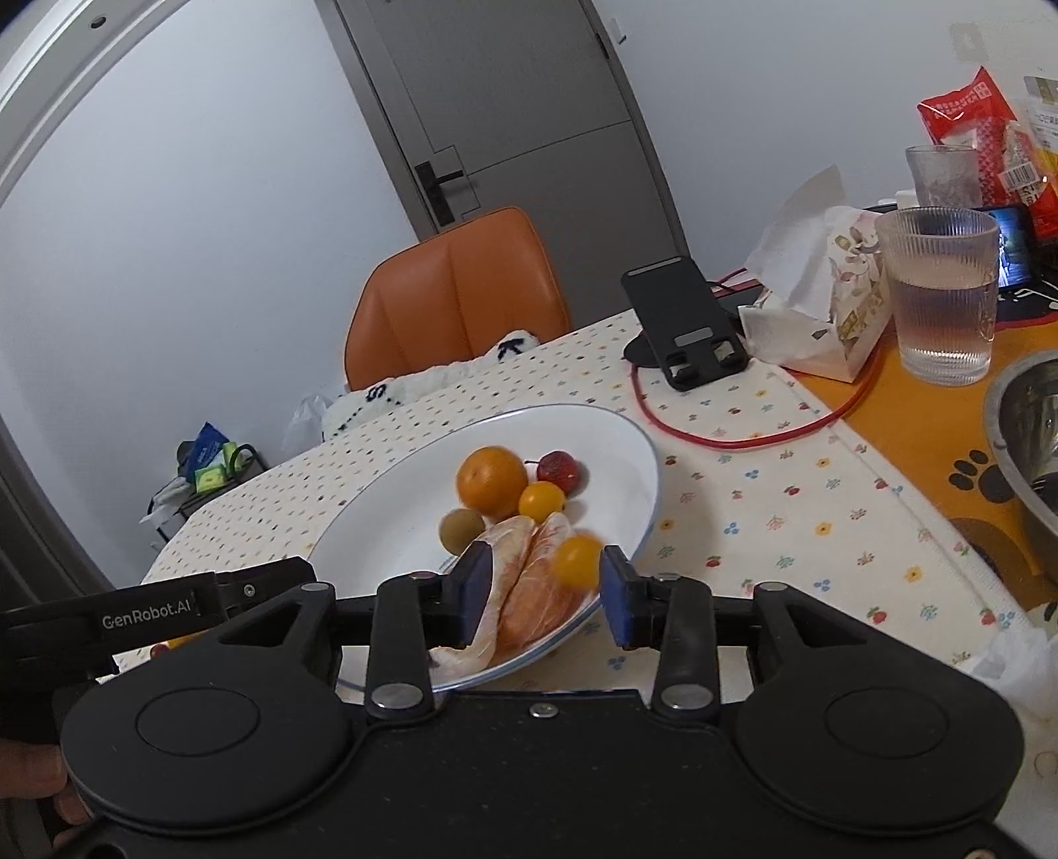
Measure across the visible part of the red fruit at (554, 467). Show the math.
Real size ≈ 2.5 cm
Opposite edges: (540, 460), (580, 480)
Apparent size = √((580 - 540)² + (480 - 460)²) = 45 px
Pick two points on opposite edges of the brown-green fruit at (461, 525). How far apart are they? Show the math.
Real size ≈ 2.5 cm
Opposite edges: (442, 544), (476, 512)
Apparent size = √((476 - 442)² + (544 - 512)²) = 47 px
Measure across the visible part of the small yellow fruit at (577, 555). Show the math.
Real size ≈ 2.4 cm
Opposite edges: (573, 589), (580, 534)
Apparent size = √((580 - 573)² + (589 - 534)²) = 55 px
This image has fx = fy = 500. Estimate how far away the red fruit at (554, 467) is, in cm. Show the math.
Depth = focal length · real size / apparent size = 500 · 2.5 / 45 = 27.8 cm
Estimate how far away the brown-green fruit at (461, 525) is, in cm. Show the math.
Depth = focal length · real size / apparent size = 500 · 2.5 / 47 = 26.6 cm
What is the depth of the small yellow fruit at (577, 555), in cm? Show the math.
Depth = focal length · real size / apparent size = 500 · 2.4 / 55 = 21.8 cm
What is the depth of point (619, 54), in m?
1.30
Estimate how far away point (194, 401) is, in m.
1.69
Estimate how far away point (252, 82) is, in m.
1.20
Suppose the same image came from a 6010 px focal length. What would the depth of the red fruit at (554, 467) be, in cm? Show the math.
Depth = focal length · real size / apparent size = 6010 · 2.5 / 45 = 333.9 cm
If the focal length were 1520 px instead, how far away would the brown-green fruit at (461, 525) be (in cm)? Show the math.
Depth = focal length · real size / apparent size = 1520 · 2.5 / 47 = 80.9 cm
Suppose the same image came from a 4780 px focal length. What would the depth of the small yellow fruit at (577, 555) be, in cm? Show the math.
Depth = focal length · real size / apparent size = 4780 · 2.4 / 55 = 208.6 cm
